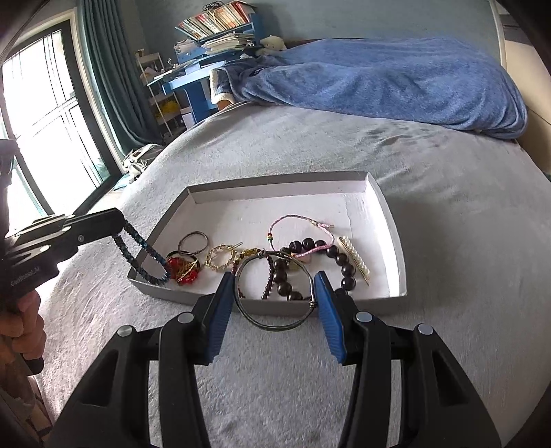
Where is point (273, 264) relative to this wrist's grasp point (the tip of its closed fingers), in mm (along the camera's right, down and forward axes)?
(0, 4, 94)

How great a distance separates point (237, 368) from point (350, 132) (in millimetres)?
534

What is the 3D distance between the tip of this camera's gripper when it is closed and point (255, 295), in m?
0.09

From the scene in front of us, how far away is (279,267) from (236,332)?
3.12 inches

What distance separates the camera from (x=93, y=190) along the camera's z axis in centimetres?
145.4

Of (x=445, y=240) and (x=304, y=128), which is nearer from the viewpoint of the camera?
(x=445, y=240)

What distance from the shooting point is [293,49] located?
33.36 inches

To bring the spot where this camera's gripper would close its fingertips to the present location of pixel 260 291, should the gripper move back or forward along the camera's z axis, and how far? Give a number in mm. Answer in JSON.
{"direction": "forward", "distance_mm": 79}

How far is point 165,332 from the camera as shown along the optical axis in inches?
2.57

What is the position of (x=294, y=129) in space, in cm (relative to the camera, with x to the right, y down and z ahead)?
(6.0, -26.8, 54.2)

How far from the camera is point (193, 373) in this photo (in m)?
0.05

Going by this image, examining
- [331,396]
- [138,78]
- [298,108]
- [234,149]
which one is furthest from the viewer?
[138,78]

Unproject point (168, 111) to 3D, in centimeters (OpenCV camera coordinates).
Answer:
(-104.3, -114.4, 170.3)

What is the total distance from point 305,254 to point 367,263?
68mm

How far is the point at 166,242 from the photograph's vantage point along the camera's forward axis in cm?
27.9

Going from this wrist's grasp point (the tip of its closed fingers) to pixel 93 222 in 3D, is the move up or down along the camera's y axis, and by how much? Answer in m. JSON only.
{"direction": "up", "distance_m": 0.039}

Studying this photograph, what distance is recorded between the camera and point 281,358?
0.15 m

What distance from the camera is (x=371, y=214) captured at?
253mm

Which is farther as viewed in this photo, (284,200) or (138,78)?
(138,78)

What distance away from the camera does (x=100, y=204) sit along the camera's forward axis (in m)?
1.37

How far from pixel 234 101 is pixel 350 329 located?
0.97m

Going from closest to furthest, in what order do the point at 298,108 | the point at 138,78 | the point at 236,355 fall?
the point at 236,355 → the point at 298,108 → the point at 138,78

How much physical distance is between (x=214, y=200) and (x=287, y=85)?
0.67 meters

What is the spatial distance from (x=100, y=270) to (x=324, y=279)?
36.8 cm

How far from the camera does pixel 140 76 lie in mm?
1326

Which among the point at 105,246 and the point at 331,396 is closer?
the point at 331,396

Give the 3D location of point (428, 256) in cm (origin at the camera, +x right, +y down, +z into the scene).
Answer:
(17.8, 3.5, 19.3)
